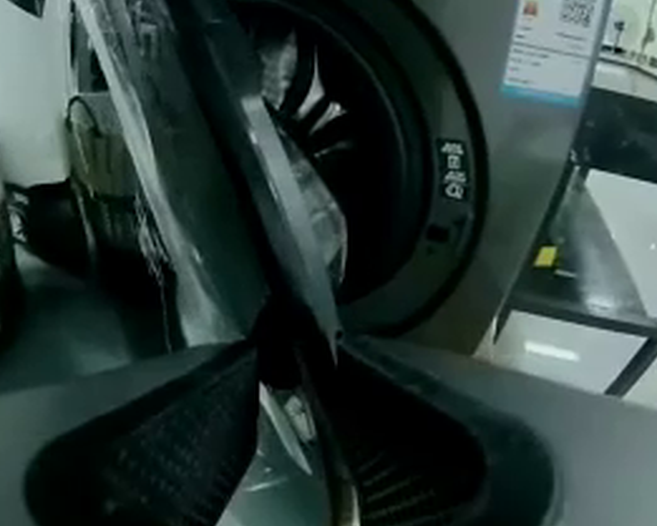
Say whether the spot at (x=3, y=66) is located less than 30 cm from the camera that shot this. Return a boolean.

false

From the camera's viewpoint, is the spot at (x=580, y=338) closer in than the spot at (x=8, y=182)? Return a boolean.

false

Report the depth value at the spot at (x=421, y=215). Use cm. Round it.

35

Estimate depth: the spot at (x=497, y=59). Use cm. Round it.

24

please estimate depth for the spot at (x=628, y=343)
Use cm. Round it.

85

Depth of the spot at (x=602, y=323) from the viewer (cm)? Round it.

85

